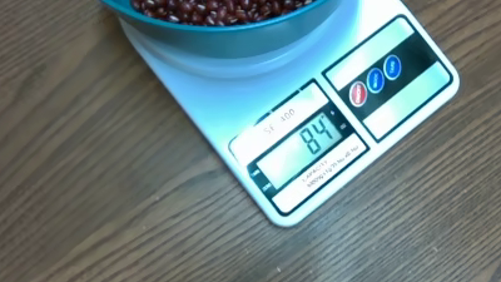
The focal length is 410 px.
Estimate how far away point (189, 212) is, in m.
0.254
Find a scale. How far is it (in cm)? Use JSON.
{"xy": [302, 109], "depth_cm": 24.7}
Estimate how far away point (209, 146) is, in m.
0.262
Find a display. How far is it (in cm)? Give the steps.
Position in the image: (316, 137)
Opposite edges: (265, 176), (332, 124)
Size in the image = √((332 - 265)² + (176 - 124)²) = 85 px
True size ≈ 5.2 cm
Depth = focal length × true size / size in the image = 410 × 5.2 / 85 = 25.1 cm
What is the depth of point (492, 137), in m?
0.269
